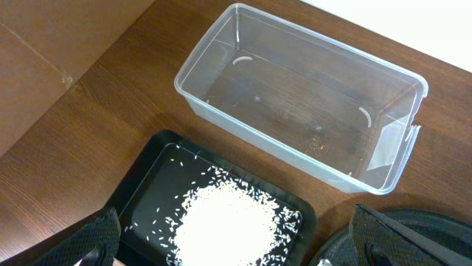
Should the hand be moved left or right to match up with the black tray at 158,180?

Looks like left.

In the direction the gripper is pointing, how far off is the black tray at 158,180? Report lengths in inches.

Roughly 9.6 inches.

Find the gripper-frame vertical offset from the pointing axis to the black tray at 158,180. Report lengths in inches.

You'd move 6.5 inches down.

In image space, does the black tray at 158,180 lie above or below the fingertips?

In the frame, the black tray at 158,180 is above the fingertips.

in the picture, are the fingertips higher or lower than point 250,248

In the picture, the fingertips appear higher than point 250,248.

